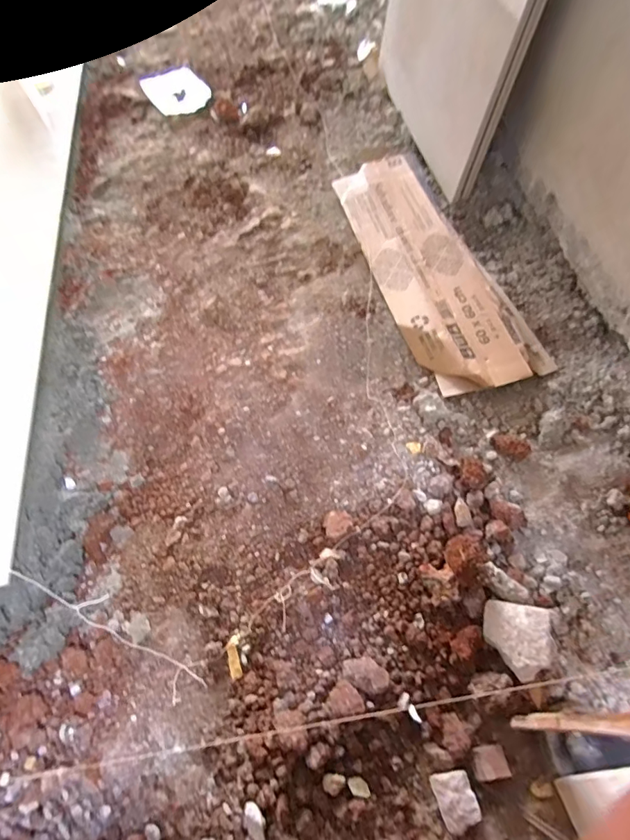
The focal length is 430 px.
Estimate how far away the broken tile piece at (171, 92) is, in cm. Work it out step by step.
Edges: (150, 102), (207, 84)
Real size ≈ 16.5 cm
Apparent size = sqrt((207 - 150)^2 + (102 - 84)^2) = 60 px
Depth = focal length * real size / apparent size = 430 * 16.5 / 60 = 118.2 cm
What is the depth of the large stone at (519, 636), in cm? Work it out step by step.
Edges: (520, 604), (520, 683)
Real size ≈ 9.8 cm
Apparent size = 683 - 604 = 79 px
Depth = focal length * real size / apparent size = 430 * 9.8 / 79 = 53.3 cm
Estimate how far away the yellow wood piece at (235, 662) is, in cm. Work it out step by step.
Edges: (230, 644), (237, 680)
Real size ≈ 4.8 cm
Apparent size = sqrt((237 - 230)^2 + (680 - 644)^2) = 37 px
Depth = focal length * real size / apparent size = 430 * 4.8 / 37 = 55.8 cm
